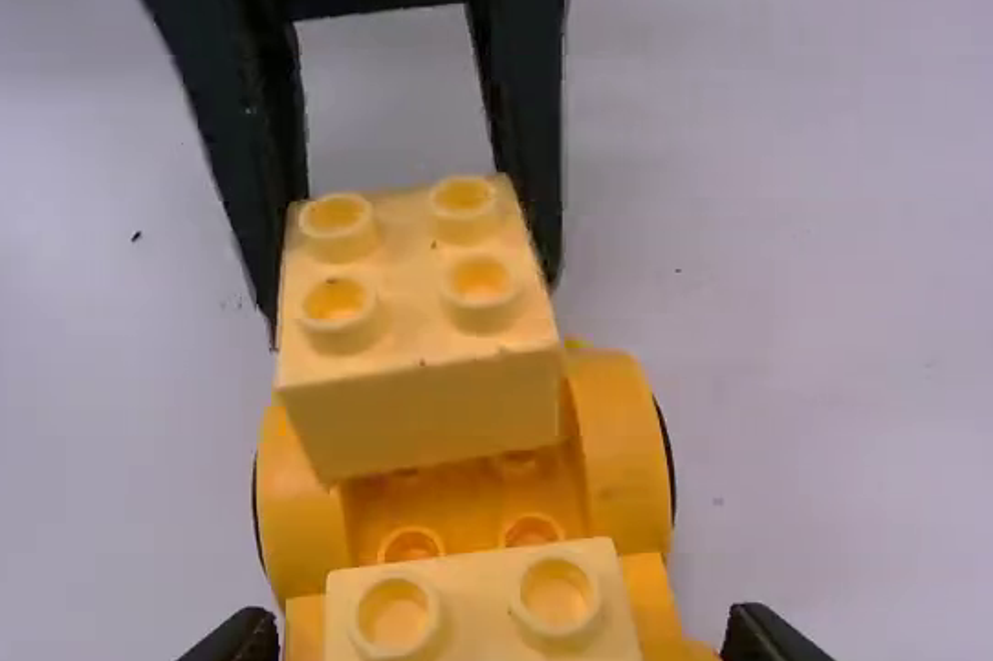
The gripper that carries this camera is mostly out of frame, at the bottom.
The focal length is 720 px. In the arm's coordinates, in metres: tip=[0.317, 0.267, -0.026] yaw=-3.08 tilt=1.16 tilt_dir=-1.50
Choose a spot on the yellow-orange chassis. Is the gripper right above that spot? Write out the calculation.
Yellow-orange chassis: pixel (469, 531)
Where the gripper would land: (513, 648)
Gap right in the image ~ -0.005 m
Gap up in the image ~ 0.013 m
Image right, in the arm's axes = (cos(yaw), sin(yaw)) = (cos(-3.08), sin(-3.08)) = (-0.998, -0.062)
Image up, in the arm's axes = (-sin(yaw), cos(yaw)) = (0.062, -0.998)
Move = gap right * image right + gap up * image up = -0.005 * (-0.998, -0.062) + 0.013 * (0.062, -0.998) = (0.006, -0.013) m
Goal = tip + move = (0.317, 0.267) + (0.006, -0.013) = (0.323, 0.254) m
Length of the move = sqrt(0.006**2 + (-0.013)**2) = 0.014 m
Lined up (within 0.02 m)? 0.014 < 0.02, so yes
